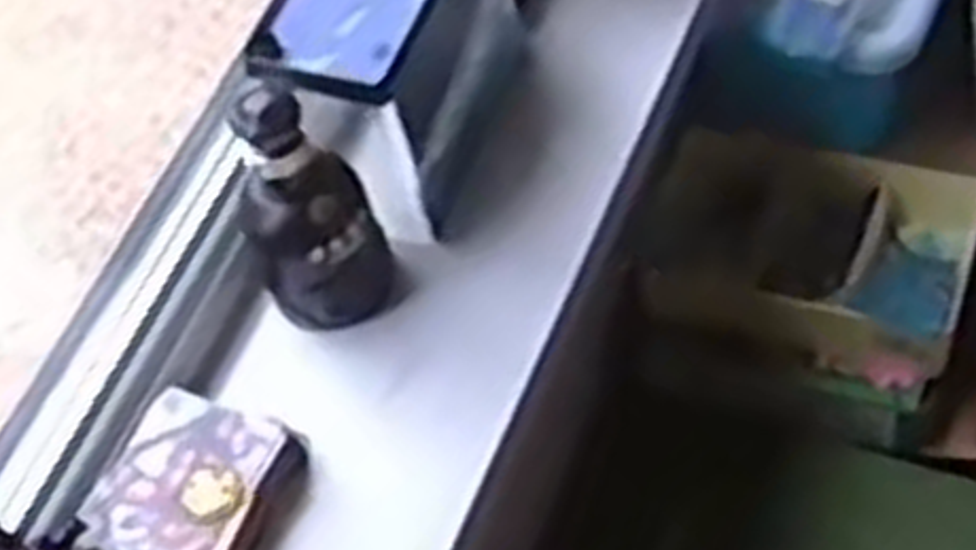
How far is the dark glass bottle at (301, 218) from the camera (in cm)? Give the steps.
Opposite edges: (246, 78), (351, 326)
True span ≈ 12.5 cm
Span in pixels = √((351 - 246)² + (326 - 78)²) = 269 px
Focal length ≈ 1690 px
Distance = focal length · true span / span in pixels = 1690 · 12.5 / 269 = 78.5 cm
